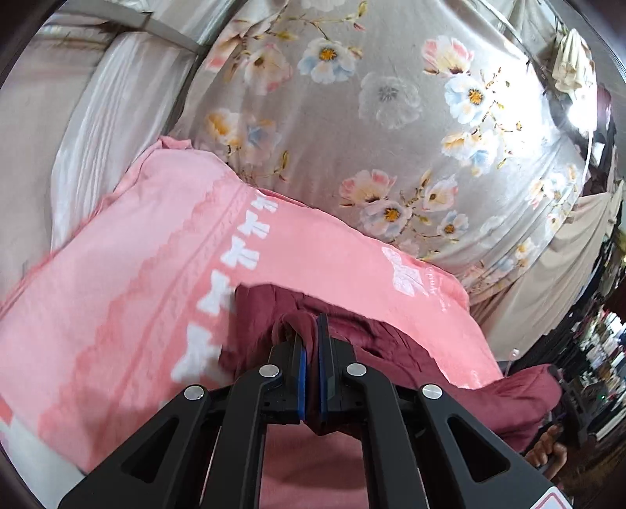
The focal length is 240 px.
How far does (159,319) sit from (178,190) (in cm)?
39.0

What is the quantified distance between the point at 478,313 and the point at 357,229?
0.893 metres

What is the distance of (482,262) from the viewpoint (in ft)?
3.470

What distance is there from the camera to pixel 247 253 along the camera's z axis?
589 mm

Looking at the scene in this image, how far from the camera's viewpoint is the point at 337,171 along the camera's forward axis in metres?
0.802

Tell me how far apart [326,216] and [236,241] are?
1.423ft

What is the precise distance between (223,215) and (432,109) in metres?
0.751

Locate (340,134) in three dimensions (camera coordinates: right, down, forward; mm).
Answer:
(83, -416, 706)

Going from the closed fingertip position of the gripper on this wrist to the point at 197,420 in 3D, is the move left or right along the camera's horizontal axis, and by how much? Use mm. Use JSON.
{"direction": "left", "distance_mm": 33}

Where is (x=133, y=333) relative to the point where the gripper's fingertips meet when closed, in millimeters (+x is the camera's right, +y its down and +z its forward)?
(-270, 70, 146)

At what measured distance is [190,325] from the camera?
1.139 ft

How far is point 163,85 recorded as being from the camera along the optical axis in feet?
1.363

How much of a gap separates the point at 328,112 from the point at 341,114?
4.0 centimetres

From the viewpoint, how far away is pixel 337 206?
0.921 m

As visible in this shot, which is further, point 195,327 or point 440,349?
point 440,349

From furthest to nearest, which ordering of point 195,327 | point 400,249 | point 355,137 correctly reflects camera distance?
point 400,249
point 355,137
point 195,327

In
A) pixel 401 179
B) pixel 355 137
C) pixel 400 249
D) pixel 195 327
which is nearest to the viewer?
pixel 195 327

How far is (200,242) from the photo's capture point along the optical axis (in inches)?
20.69

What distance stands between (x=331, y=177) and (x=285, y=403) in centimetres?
83.4

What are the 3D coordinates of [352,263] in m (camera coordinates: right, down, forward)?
(0.126, 0.003, 0.803)

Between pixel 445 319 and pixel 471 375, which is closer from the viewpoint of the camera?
pixel 471 375

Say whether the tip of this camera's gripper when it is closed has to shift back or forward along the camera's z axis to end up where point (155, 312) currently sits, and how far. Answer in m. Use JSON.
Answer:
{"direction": "forward", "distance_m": 0.196}

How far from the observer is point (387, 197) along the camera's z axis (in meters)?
0.879

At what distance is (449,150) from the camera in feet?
2.374

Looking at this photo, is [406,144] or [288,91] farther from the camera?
[406,144]

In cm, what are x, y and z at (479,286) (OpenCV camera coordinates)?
(88.8, 12.4, 108.4)

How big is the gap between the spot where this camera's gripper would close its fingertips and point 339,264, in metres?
0.638
